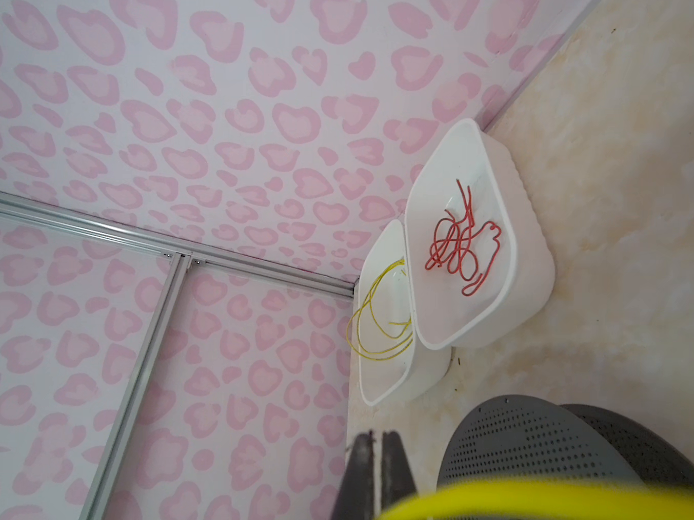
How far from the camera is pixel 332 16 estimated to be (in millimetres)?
407

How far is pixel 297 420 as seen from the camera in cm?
74.9

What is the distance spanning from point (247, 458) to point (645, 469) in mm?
659

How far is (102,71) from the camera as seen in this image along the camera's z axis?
502 mm

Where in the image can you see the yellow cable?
[524, 502]

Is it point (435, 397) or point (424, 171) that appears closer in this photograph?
point (435, 397)

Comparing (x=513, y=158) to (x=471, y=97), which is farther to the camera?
(x=471, y=97)

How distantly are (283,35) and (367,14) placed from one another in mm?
106

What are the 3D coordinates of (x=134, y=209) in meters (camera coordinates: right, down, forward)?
(-0.426, -0.095, 0.735)

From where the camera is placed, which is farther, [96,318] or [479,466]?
[96,318]

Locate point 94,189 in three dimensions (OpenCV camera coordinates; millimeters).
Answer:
(-476, -125, 696)

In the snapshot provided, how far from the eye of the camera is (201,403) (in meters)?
0.705

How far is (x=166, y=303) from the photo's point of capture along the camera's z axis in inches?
28.79

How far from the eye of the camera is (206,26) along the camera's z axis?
43.7 centimetres

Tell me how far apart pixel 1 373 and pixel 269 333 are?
0.440m

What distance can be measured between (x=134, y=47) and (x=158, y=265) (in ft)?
1.435

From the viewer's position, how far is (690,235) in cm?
21.4

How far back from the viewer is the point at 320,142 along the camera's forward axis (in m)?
0.556
